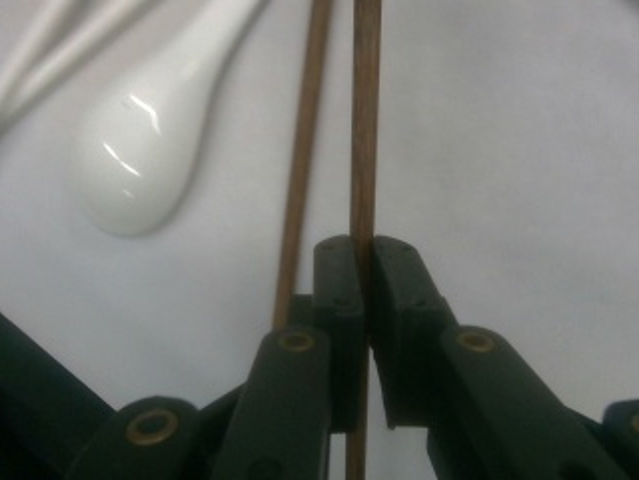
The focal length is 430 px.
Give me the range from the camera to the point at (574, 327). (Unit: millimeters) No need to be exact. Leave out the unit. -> 143
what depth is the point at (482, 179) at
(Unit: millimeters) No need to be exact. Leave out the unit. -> 145
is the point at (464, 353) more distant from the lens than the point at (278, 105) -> No.
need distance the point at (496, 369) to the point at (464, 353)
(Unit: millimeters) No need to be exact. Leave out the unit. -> 5
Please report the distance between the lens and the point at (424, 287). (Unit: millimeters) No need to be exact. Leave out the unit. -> 80
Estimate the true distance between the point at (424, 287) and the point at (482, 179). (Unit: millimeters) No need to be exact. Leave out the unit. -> 79
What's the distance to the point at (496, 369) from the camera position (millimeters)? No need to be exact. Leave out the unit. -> 62
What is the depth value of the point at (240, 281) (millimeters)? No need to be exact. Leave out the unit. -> 149
